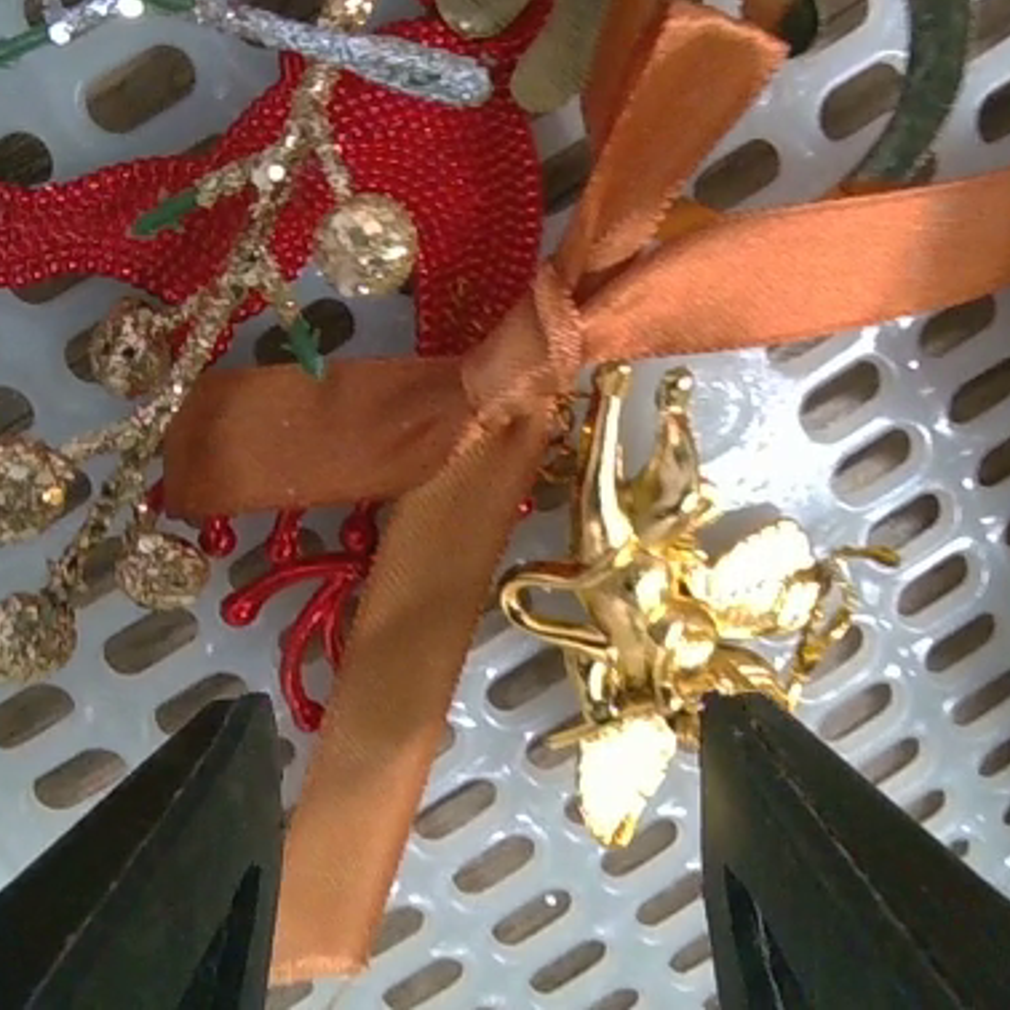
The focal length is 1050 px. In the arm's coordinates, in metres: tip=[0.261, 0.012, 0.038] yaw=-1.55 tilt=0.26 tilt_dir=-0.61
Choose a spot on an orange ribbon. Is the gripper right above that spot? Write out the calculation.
Orange ribbon: pixel (447, 434)
Where the gripper would land: (464, 668)
Offset right in the picture ~ -0.002 m
Offset up in the picture ~ 0.028 m
Picture right, in the arm's axes = (cos(yaw), sin(yaw)) = (cos(-1.55), sin(-1.55)) = (0.021, -1.000)
Picture up, in the arm's axes = (-sin(yaw), cos(yaw)) = (1.000, 0.021)
Move = offset right * picture right + offset up * picture up = -0.002 * (0.021, -1.000) + 0.028 * (1.000, 0.021) = (0.028, 0.003) m
New position = tip + move = (0.261, 0.012) + (0.028, 0.003) = (0.289, 0.015) m
Distance to move = sqrt(0.028**2 + 0.003**2) = 0.028 m
Lined up (within 0.02 m)? 0.028 >= 0.02, so no
